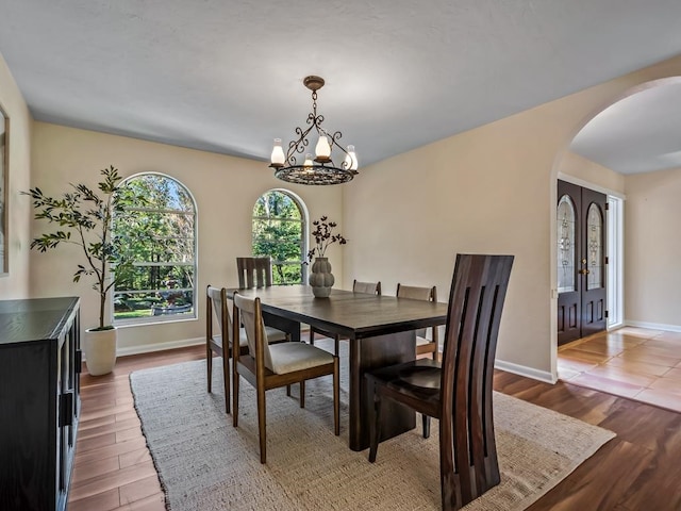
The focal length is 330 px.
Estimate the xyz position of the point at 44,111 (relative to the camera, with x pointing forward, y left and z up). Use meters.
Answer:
(3.19, 2.83, 1.38)

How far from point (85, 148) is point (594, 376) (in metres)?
5.68

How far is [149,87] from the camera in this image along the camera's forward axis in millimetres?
2727

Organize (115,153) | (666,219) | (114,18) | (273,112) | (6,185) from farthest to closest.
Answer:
1. (666,219)
2. (115,153)
3. (273,112)
4. (6,185)
5. (114,18)

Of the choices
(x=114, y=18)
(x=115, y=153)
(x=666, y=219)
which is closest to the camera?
(x=114, y=18)

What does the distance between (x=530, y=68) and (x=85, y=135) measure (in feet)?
14.2

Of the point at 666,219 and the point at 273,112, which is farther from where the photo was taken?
the point at 666,219

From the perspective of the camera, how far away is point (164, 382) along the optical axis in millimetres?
2955

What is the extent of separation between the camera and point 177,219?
167 inches

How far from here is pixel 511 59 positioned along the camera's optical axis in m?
2.31

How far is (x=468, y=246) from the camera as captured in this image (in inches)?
144

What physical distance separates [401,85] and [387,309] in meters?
1.80

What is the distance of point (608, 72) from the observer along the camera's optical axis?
2465 mm

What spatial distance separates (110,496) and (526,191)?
3677mm

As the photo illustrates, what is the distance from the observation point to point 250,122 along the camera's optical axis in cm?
344

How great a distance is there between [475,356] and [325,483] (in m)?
0.96

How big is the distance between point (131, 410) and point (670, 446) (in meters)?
3.52

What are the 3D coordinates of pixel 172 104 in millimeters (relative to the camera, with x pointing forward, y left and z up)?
(3033, 1520, 1365)

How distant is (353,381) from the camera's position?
1925 mm

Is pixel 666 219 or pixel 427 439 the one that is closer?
pixel 427 439

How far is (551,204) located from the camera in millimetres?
2973

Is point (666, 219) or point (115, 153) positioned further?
point (666, 219)

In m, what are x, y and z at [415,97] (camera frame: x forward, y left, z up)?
(2.89, -0.65, 1.36)
